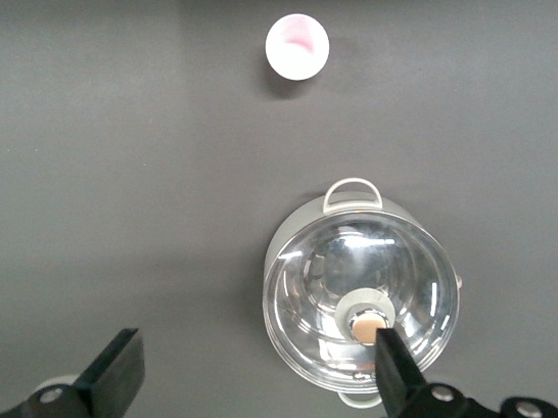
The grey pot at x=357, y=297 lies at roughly 44.8 cm from the camera.
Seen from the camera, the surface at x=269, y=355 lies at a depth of 64.6 cm.
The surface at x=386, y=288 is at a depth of 58.5 cm.
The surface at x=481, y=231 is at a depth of 60.2 cm.
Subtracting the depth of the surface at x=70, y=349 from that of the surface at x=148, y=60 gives -8.9 cm.
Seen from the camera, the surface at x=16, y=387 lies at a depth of 66.2 cm.
